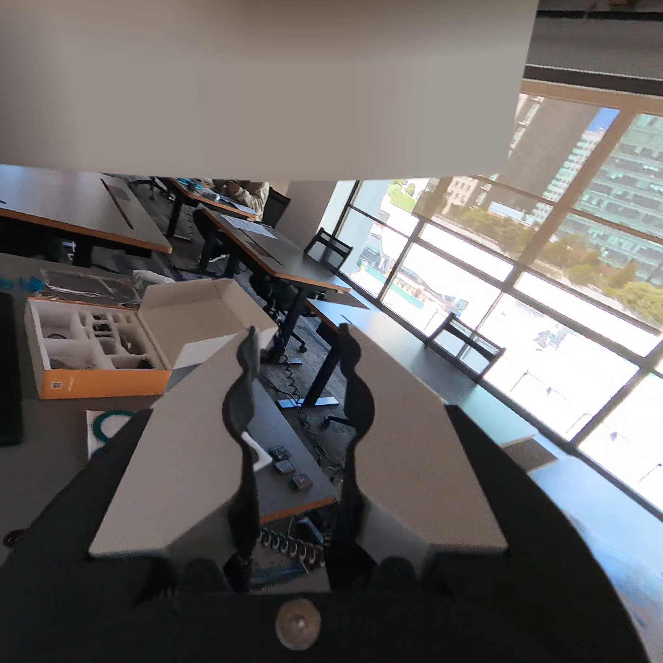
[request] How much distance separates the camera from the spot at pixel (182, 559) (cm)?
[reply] About 5.9 cm
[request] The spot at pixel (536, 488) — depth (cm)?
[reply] About 7.4 cm
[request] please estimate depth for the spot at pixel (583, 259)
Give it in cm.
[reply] About 331.5 cm
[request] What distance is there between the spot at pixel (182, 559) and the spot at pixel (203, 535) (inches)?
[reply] About 0.2 in
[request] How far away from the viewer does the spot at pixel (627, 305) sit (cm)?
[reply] About 309.2 cm
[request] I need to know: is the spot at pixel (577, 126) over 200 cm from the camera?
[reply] Yes
